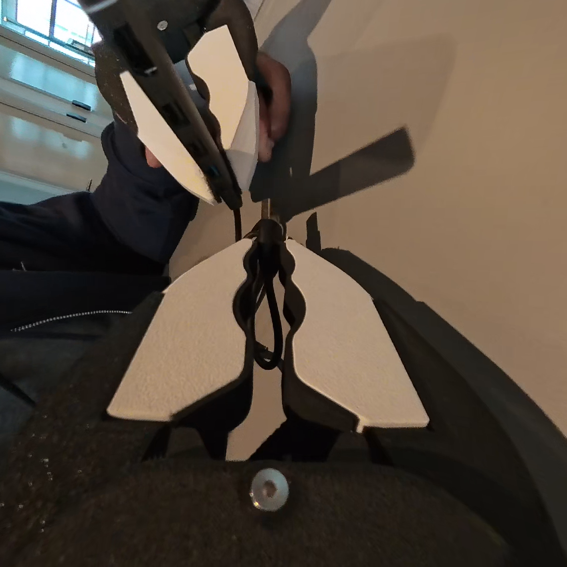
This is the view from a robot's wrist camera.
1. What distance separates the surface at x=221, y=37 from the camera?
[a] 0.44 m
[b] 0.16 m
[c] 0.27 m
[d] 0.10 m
b
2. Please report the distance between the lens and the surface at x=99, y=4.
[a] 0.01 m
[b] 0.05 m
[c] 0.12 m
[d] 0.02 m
b
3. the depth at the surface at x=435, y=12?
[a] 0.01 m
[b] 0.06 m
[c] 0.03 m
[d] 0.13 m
d
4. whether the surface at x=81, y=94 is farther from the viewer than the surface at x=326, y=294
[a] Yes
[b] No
a
